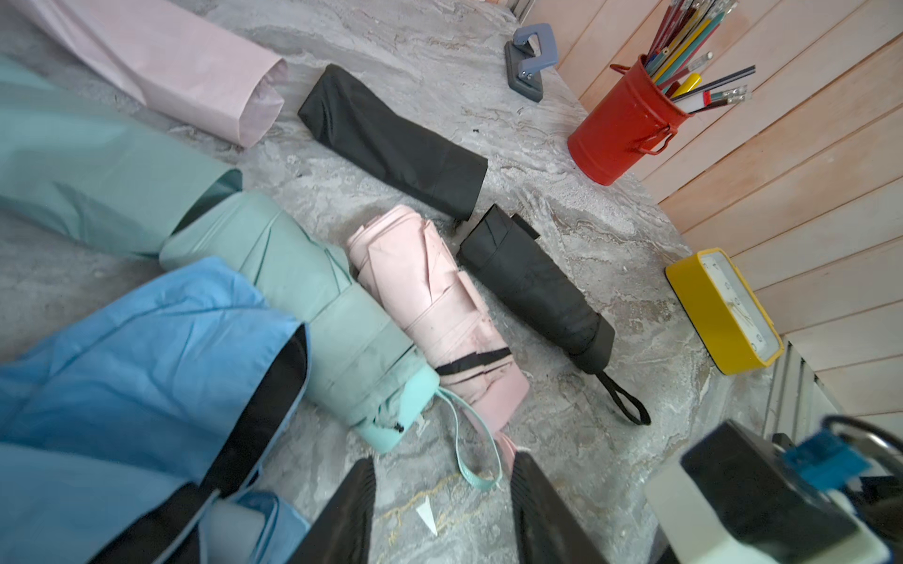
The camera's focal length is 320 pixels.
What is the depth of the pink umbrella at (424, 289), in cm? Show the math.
Physical size ≈ 15.1 cm
Endpoints: (370, 221), (517, 405)
Size in pixels = sqrt((517 - 370)^2 + (405 - 221)^2) = 236 px
Depth = focal length * physical size / size in pixels = 320 * 15.1 / 236 = 20.5 cm
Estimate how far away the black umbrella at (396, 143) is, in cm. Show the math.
Physical size ≈ 5.5 cm
Endpoints: (375, 177), (410, 121)
Size in pixels = sqrt((410 - 375)^2 + (177 - 121)^2) = 66 px
Depth = focal length * physical size / size in pixels = 320 * 5.5 / 66 = 26.7 cm
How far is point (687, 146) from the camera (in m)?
0.524
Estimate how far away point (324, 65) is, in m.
0.307
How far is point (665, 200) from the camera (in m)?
0.572
